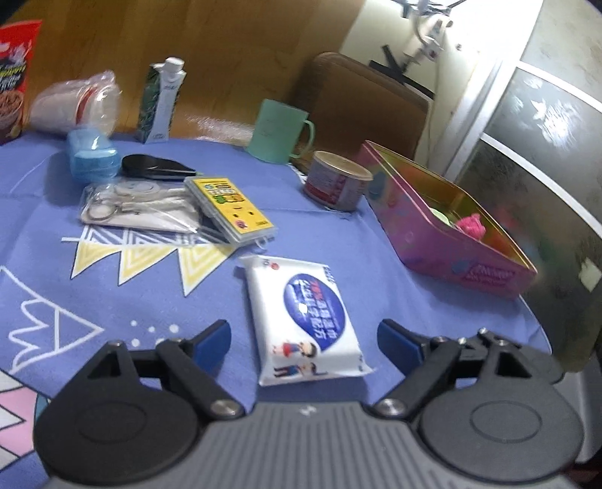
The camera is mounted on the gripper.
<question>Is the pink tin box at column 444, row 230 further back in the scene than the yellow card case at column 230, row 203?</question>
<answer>Yes.</answer>
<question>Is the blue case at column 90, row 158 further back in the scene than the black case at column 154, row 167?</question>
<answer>No.</answer>
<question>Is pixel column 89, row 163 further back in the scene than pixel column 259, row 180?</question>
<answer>No.</answer>
